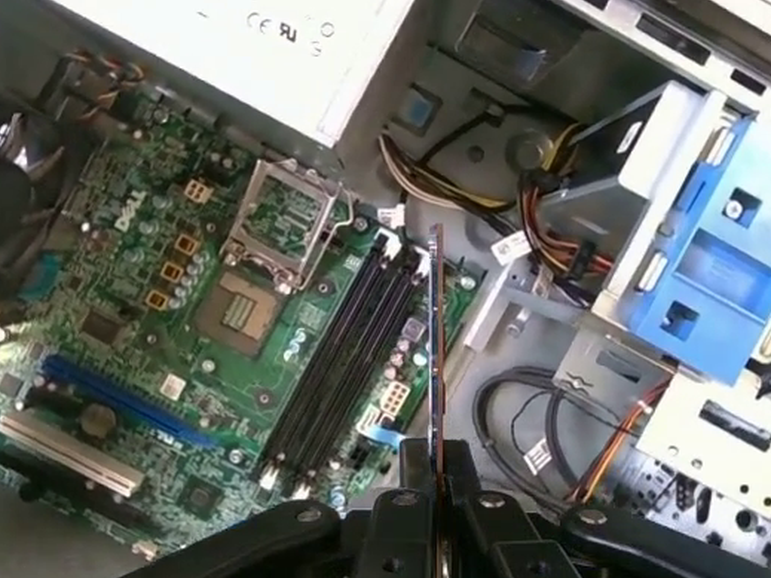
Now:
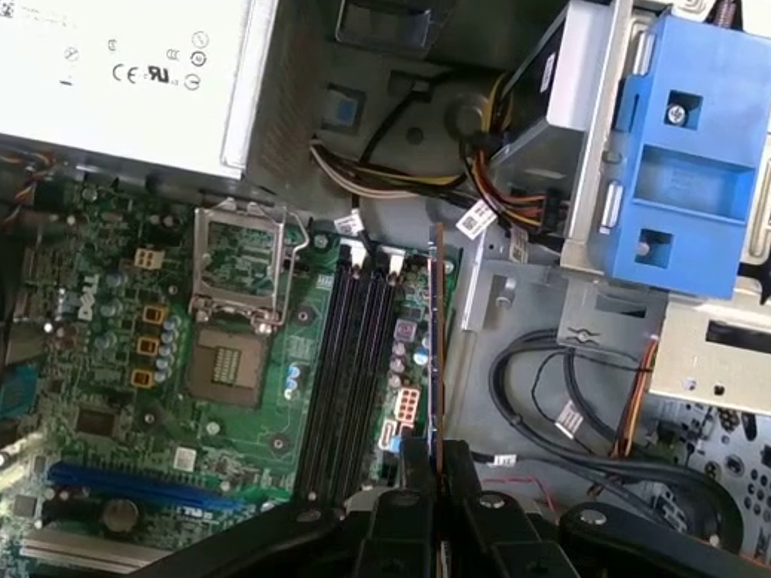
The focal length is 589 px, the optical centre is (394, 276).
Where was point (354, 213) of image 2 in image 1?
[399, 207]
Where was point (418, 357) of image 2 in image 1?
[417, 357]
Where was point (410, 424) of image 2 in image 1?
[392, 416]
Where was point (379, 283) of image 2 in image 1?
[403, 278]
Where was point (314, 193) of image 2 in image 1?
[367, 178]
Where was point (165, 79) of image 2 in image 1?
[292, 39]
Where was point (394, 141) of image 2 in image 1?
[455, 153]
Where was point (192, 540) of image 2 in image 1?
[156, 464]
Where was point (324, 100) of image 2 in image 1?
[403, 96]
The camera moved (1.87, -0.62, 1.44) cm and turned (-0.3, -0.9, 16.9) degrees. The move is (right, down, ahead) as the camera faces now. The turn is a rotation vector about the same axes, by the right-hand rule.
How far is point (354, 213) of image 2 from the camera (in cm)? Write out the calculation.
Match in image 1: (399, 207)
Lens distortion: small
Corrected for the turn = (399, 207) rotated by (0.3, 0.9, -16.9) degrees = (387, 204)
Parallax in x = 387 - 354 = 33 px
Pixels from centre = 387 - 394 = -7 px
Depth = (focal length × move right - pixels from centre × move ahead) / parallax = (589 × 1.87 - (-7) × 1.44) / 33 = (1101.43 - (-10.08)) / 33 = 1111.51 / 33 = 33.7 cm
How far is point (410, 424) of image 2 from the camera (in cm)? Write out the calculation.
Match in image 1: (392, 416)
Lens distortion: small
Corrected for the turn = (392, 416) rotated by (0.3, 0.9, -16.9) degrees = (441, 406)
Parallax in x = 441 - 410 = 31 px
Pixels from centre = 441 - 394 = 47 px
Depth = (focal length × move right - pixels from centre × move ahead) / parallax = (589 × 1.87 - 47 × 1.44) / 31 = (1101.43 - 67.68) / 31 = 1033.75 / 31 = 33.3 cm
